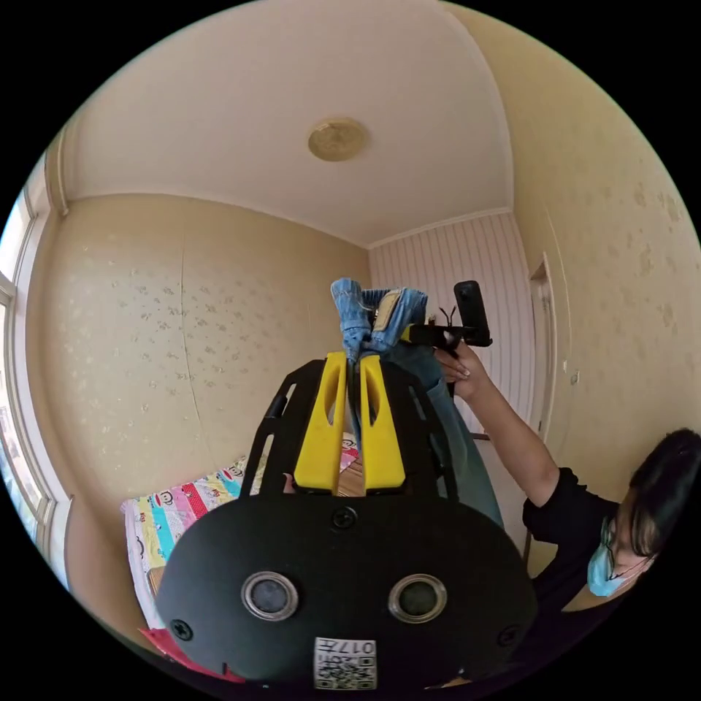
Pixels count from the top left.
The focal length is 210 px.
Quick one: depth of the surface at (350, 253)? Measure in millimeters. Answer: Maybe 2713 millimeters.
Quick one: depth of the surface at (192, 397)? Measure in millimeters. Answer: Maybe 1312 millimeters.
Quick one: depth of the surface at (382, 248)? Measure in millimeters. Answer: Maybe 2989 millimeters.
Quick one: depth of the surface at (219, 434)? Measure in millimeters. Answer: Maybe 1456 millimeters.
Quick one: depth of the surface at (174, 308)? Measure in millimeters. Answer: Maybe 1213 millimeters.
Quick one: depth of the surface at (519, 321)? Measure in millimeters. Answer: Maybe 1995 millimeters.
